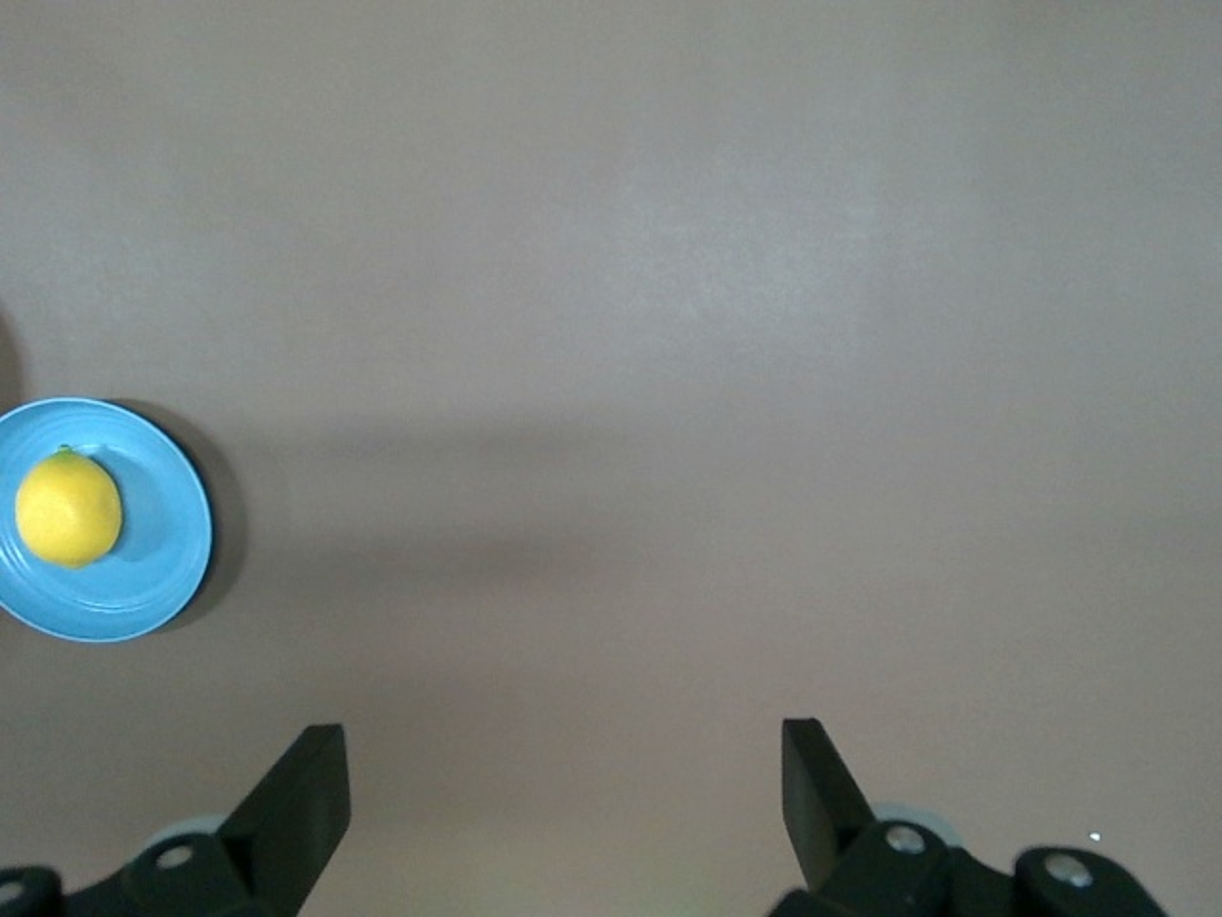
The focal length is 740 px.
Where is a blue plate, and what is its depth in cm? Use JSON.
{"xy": [121, 597], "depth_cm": 59.8}
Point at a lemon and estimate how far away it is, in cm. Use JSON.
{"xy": [69, 511], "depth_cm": 53.7}
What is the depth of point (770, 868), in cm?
65.1
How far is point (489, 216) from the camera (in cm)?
56.3
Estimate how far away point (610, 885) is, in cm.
65.3
